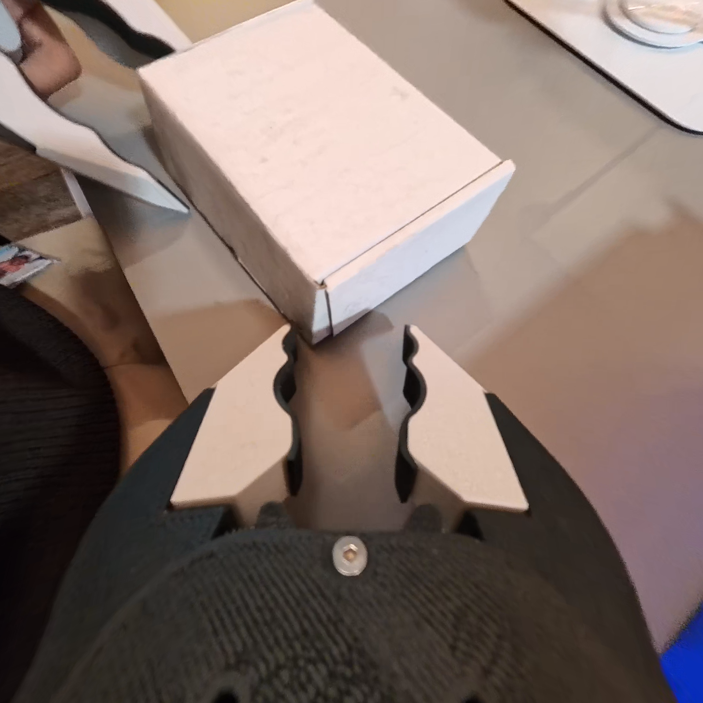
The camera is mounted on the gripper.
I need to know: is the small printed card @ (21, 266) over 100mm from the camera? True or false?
True
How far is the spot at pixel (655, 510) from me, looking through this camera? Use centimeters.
13.9cm
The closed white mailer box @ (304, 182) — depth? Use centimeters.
12.4cm
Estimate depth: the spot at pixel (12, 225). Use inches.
40.2in
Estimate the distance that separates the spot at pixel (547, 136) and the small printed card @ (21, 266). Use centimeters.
43.9cm
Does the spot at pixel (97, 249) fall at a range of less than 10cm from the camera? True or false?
False
